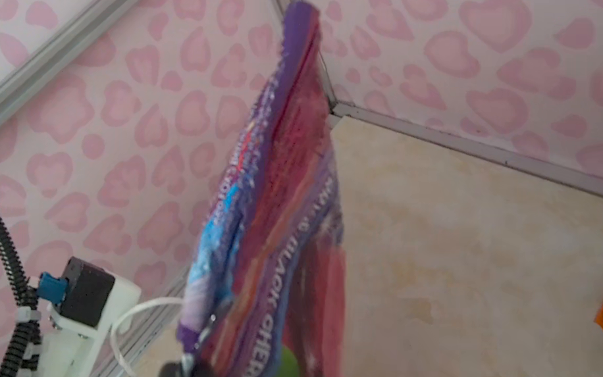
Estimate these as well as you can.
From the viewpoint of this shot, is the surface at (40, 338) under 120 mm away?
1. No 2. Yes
1
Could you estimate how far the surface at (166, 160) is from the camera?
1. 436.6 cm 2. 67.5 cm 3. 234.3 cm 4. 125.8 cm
2
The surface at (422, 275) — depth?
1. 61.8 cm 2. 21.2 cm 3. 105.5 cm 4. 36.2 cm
1
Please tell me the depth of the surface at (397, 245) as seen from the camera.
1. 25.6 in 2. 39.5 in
1
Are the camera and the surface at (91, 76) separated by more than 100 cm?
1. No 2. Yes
1
